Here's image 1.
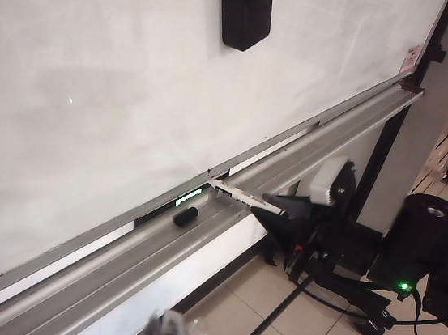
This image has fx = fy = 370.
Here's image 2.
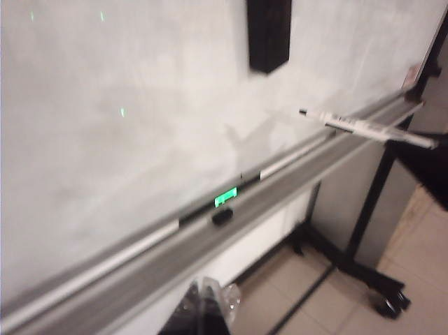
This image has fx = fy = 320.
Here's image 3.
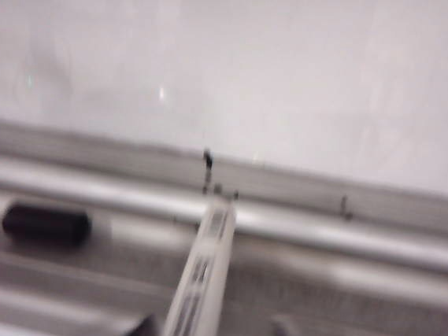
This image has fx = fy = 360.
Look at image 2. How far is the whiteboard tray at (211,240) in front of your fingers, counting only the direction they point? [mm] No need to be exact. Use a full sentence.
The forward distance from the fingertips along the approach axis to the whiteboard tray at (211,240) is 281 millimetres.
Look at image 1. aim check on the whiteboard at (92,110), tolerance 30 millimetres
No.
